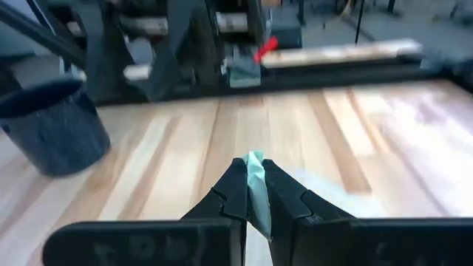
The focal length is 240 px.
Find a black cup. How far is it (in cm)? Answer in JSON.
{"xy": [52, 125], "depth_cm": 25.0}
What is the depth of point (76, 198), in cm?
25.7
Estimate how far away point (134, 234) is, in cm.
3.3
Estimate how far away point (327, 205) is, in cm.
6.6
